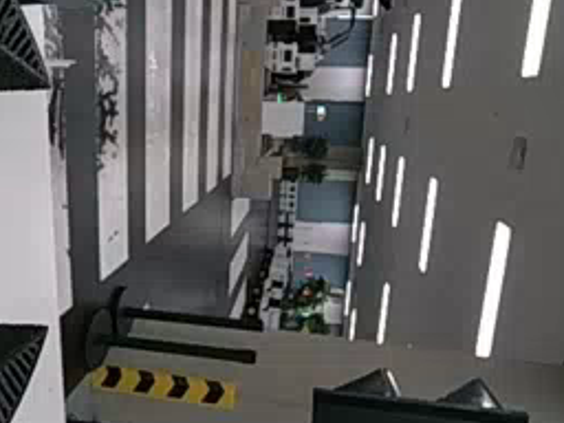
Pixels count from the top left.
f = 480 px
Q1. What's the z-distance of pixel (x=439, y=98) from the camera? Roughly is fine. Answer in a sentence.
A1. The z-distance from the camera to pixel (x=439, y=98) is 6.6 metres.

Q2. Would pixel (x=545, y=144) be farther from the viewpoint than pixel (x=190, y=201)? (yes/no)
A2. no

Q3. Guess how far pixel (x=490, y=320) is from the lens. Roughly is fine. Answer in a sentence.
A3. Pixel (x=490, y=320) lies at roughly 4.2 metres from the camera.

